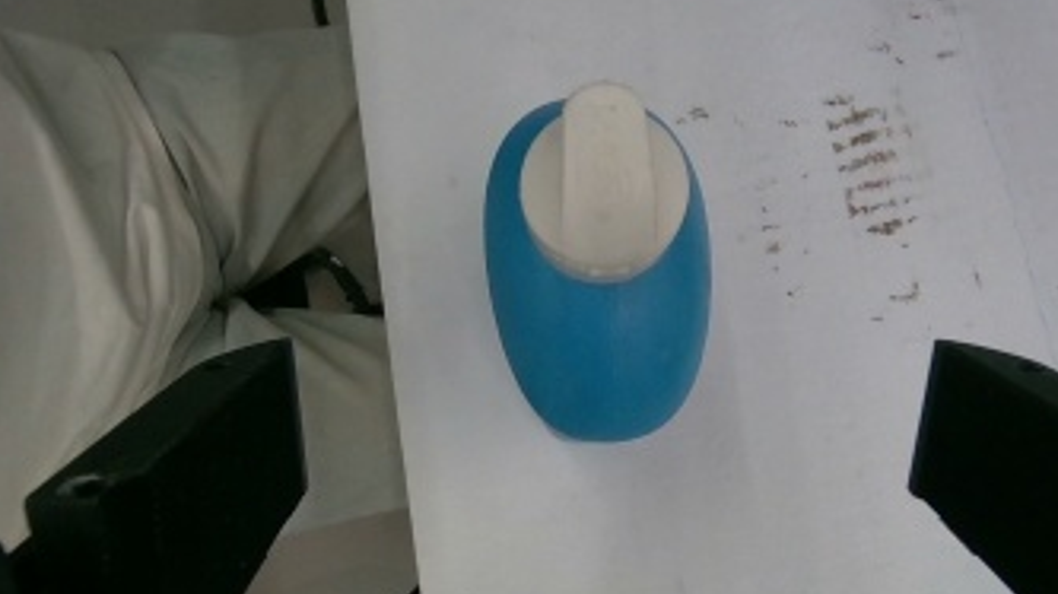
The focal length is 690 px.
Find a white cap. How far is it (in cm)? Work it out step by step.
Pixel: (605, 173)
Opposite edges: (542, 250), (663, 128)
Span in the image = √((663 − 542)² + (250 − 128)²) = 172 px
Actual span ≈ 3.2 cm
Distance = focal length × actual span / span in the image = 690 × 3.2 / 172 = 12.8 cm
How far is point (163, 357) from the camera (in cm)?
43.7
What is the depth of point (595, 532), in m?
0.309
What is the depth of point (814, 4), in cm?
34.5
